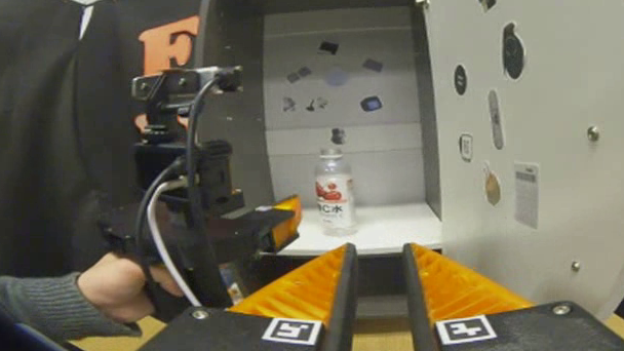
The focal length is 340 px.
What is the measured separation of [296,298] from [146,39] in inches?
49.73

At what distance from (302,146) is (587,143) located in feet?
2.464

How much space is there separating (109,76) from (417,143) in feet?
3.813

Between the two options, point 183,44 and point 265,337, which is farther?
point 183,44

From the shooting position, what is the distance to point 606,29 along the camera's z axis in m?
0.087

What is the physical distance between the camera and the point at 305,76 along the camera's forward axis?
31.66 inches

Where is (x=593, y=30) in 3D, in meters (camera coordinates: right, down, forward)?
(0.133, -0.074, 0.096)

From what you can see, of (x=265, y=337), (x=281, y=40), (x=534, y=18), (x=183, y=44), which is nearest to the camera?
(x=265, y=337)

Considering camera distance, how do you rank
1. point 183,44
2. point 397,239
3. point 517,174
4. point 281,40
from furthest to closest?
1. point 183,44
2. point 281,40
3. point 397,239
4. point 517,174

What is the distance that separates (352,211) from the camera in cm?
65.1

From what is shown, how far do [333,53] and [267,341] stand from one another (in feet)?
2.664

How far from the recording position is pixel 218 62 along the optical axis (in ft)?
1.796

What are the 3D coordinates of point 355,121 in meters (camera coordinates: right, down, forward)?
(0.112, -0.157, 0.821)

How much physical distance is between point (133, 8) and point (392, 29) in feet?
3.471

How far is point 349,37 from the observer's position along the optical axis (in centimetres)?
76.4

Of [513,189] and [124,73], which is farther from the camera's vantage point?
[124,73]

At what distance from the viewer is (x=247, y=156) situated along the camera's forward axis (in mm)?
721

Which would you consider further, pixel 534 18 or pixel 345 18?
pixel 345 18

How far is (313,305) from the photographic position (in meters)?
0.108

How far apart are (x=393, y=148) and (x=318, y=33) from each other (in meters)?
0.397

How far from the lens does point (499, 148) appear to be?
240 millimetres

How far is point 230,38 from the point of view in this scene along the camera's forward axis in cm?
58.9

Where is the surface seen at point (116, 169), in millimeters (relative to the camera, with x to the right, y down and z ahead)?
(-773, 13, 1120)
